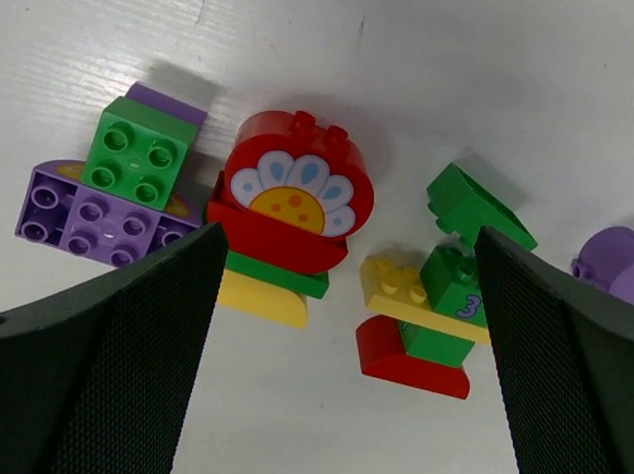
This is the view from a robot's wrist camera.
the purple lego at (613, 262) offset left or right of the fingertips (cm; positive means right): 13
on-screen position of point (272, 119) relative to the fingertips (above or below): above
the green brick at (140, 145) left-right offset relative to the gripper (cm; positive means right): -8
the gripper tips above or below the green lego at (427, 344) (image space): above
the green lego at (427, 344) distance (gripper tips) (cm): 13
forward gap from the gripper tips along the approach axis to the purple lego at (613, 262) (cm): 5
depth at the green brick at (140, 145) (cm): 18
